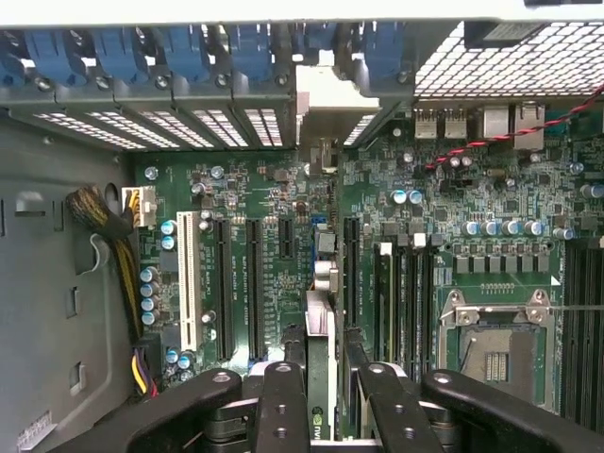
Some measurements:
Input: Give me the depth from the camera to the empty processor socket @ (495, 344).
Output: It's about 23.8 centimeters away.
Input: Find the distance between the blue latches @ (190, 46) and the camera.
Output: 11.0 centimeters, roughly.
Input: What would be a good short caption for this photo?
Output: Robot gripper working inside an open computer case
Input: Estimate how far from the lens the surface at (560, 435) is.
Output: Around 7.5 centimeters.
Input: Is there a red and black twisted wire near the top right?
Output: Yes, there is.
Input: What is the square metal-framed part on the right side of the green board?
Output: It is a CPU socket.
